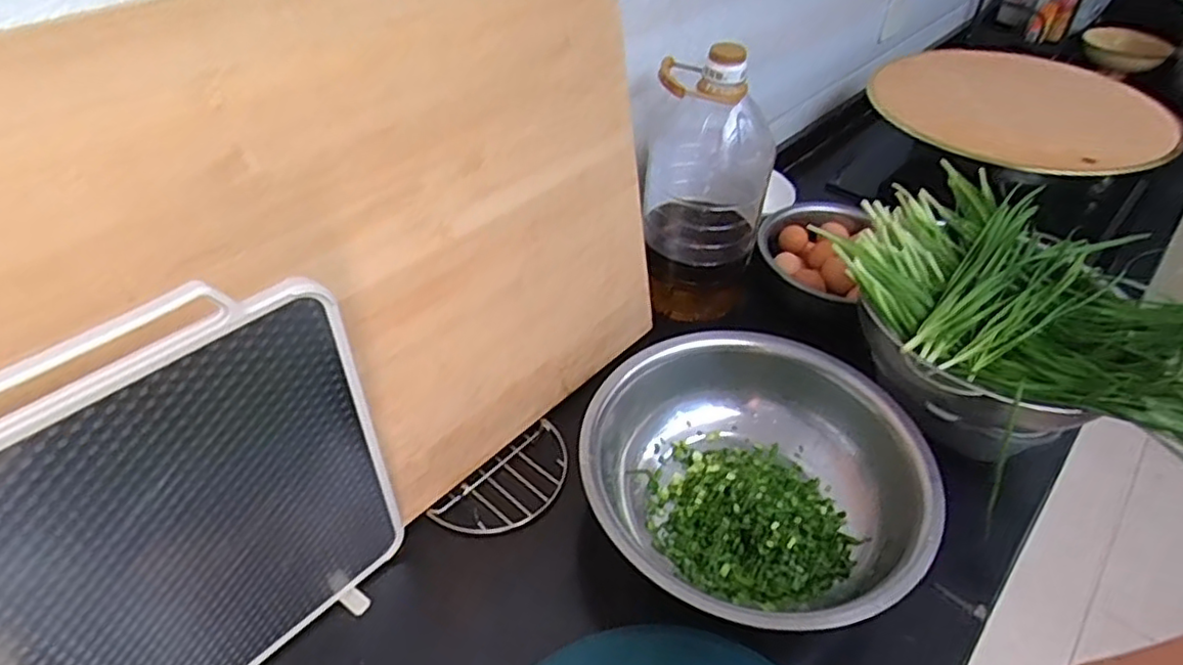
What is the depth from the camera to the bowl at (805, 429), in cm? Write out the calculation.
Edges: (580, 479), (941, 479)
Real size across the line of sight ≈ 37.4 cm
Apparent size = 941 - 580 = 361 px
Focal length ≈ 680 px
Depth = focal length * real size / apparent size = 680 * 37.4 / 361 = 70.4 cm
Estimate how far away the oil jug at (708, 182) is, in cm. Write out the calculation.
Edges: (727, 41), (685, 321)
Real size across the line of sight ≈ 36.7 cm
Apparent size = sqrt((727 - 685)^2 + (321 - 41)^2) = 283 px
Depth = focal length * real size / apparent size = 680 * 36.7 / 283 = 88.2 cm
